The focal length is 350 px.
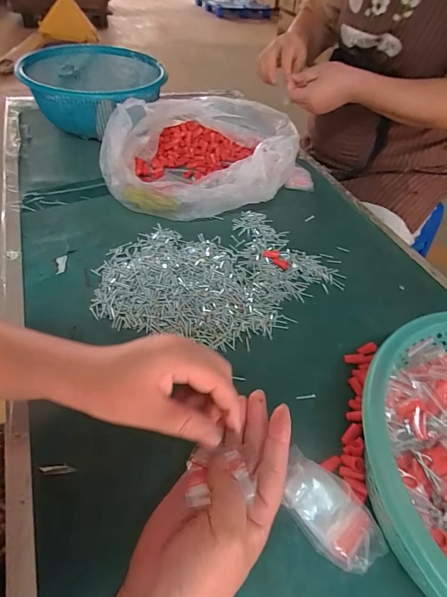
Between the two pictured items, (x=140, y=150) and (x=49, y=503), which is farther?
(x=140, y=150)

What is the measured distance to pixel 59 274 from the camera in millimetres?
476

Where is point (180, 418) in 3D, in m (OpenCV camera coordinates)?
(-0.030, 0.083, 0.240)

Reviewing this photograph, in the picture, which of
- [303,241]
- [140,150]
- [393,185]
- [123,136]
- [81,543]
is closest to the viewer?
[81,543]

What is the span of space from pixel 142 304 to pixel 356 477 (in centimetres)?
29.5

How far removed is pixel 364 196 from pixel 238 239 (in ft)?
1.256

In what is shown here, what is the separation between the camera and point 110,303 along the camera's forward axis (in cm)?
44.0

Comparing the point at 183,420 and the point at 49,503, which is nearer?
the point at 183,420

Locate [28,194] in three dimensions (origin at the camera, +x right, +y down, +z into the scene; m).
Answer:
(-0.336, -0.179, 0.597)

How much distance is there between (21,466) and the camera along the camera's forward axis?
311 millimetres

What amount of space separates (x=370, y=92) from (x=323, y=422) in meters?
0.584

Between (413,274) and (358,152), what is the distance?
38.5cm

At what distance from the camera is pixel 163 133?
2.436ft

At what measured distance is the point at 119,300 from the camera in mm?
439

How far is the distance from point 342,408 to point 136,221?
415mm

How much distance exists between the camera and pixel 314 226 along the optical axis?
589 millimetres

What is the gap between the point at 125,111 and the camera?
0.645m

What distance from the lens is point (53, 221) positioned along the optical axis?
21.76 inches

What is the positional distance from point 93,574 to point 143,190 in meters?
0.477

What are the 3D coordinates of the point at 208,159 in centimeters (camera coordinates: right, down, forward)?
(-3.0, -28.2, 70.6)

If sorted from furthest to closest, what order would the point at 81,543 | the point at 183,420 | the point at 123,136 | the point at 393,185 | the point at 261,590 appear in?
the point at 393,185, the point at 123,136, the point at 81,543, the point at 261,590, the point at 183,420

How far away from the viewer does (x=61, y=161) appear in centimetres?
68.1

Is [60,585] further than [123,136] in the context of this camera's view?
No
